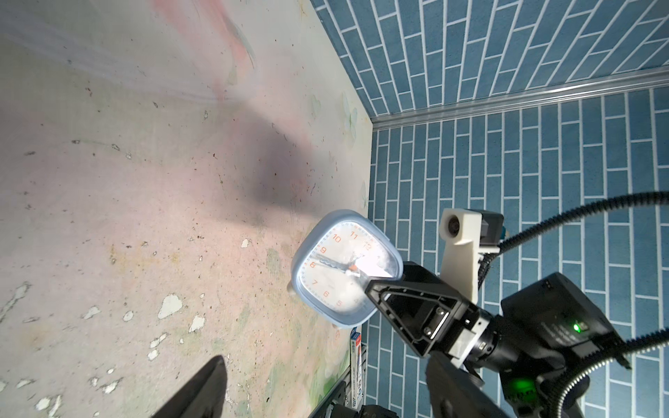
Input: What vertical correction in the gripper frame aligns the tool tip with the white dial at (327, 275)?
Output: Down: 0.052 metres
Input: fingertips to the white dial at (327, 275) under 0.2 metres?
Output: Yep
